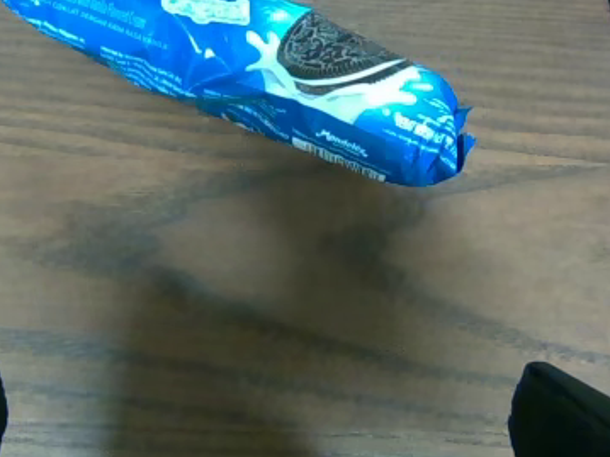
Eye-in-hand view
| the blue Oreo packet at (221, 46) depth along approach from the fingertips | 0.126 m |
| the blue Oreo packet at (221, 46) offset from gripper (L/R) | 0.011 m to the left |
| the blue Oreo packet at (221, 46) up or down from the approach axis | up |
